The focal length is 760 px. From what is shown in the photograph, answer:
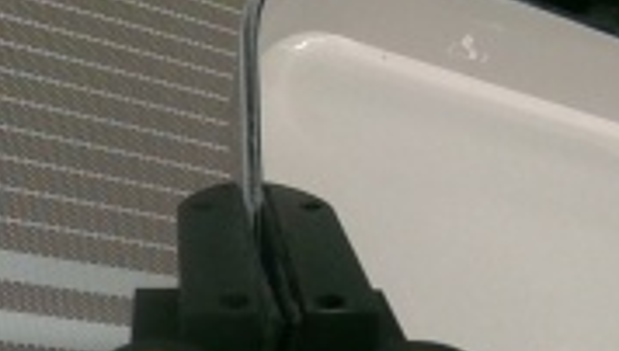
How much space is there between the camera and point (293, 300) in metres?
0.084

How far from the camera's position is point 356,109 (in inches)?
8.18

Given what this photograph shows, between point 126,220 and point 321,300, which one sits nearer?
point 321,300

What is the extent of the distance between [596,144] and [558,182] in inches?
0.98

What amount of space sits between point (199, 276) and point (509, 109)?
17.0cm

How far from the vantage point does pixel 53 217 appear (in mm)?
281

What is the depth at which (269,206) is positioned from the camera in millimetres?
108

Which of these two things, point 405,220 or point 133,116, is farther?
point 133,116

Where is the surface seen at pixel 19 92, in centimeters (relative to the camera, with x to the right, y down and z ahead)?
(-11.7, -3.4, 29.2)

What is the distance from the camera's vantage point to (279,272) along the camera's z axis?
9.1 cm

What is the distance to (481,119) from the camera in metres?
0.230

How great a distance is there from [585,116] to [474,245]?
0.071m

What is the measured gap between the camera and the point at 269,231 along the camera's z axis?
0.333ft

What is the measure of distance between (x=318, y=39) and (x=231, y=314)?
0.459ft

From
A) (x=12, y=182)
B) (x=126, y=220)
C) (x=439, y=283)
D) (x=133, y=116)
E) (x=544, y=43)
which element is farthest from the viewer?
(x=133, y=116)

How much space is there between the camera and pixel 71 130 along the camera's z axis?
299mm

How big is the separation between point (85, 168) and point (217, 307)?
231 millimetres

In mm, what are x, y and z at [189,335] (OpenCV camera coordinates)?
(-13, 17, 79)

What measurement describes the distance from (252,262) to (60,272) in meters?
0.205

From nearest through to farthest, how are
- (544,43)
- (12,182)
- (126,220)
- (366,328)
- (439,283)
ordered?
(366,328), (439,283), (544,43), (12,182), (126,220)

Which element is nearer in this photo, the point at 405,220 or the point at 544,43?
the point at 405,220

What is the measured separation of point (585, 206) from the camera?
0.777 ft

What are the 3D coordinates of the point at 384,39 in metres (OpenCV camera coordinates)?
(0.020, -0.037, 0.218)
